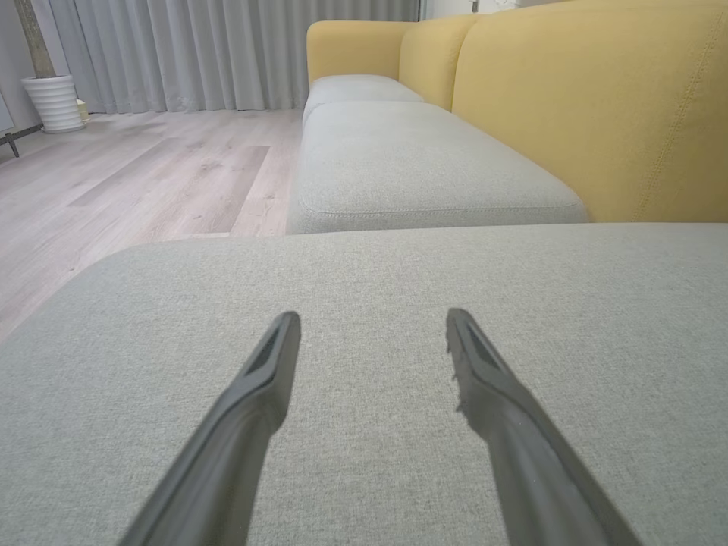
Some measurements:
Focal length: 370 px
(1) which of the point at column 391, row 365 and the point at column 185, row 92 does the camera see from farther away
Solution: The point at column 185, row 92 is the farther one.
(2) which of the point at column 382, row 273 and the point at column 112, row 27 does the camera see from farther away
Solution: The point at column 112, row 27 is the farther one.
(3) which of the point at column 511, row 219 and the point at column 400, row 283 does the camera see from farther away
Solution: The point at column 511, row 219 is the farther one.
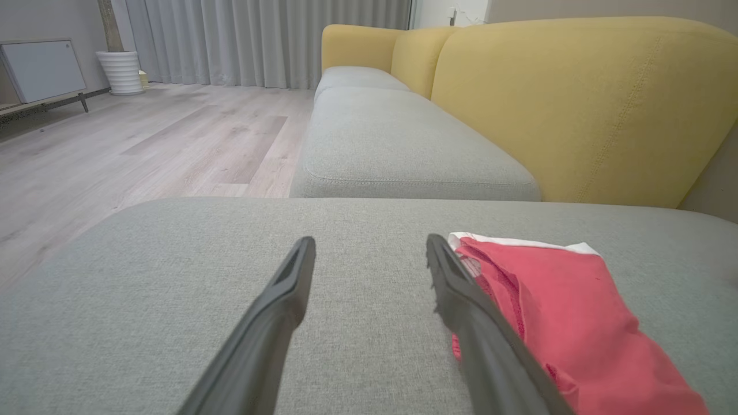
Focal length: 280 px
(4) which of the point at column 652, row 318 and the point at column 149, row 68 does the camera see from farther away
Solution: The point at column 149, row 68 is the farther one.
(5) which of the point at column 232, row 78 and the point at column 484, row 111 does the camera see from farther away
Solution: The point at column 232, row 78 is the farther one.
